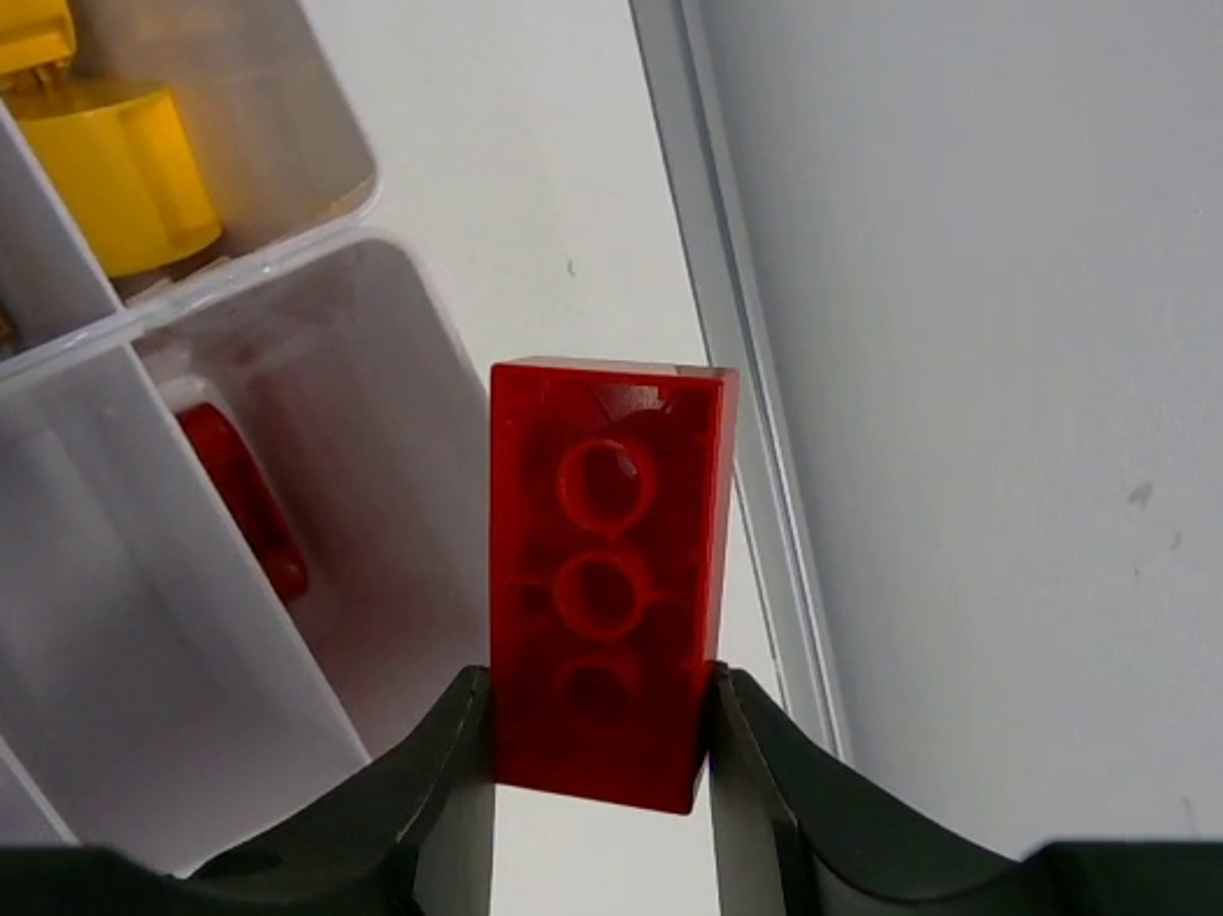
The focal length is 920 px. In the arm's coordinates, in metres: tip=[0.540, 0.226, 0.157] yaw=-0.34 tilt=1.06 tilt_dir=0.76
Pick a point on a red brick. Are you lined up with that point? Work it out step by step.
Red brick: at (605, 554)
Going straight down, the gripper lands at: (604, 697)
Offset right in the picture ≈ -0.015 m
Offset up in the picture ≈ 0.022 m
Picture right, in the arm's axes = (cos(yaw), sin(yaw)) = (cos(-0.34), sin(-0.34)) = (0.943, -0.333)
Picture up, in the arm's axes = (-sin(yaw), cos(yaw)) = (0.333, 0.943)
Move = offset right * picture right + offset up * picture up = -0.015 * (0.943, -0.333) + 0.022 * (0.333, 0.943) = (-0.007, 0.026) m
Goal = tip + move = (0.540, 0.226) + (-0.007, 0.026) = (0.533, 0.252) m
Length of the move = sqrt((-0.007)^2 + 0.026^2) = 0.027 m
Lined up (within 0.02 m)? 0.027 >= 0.02, so no
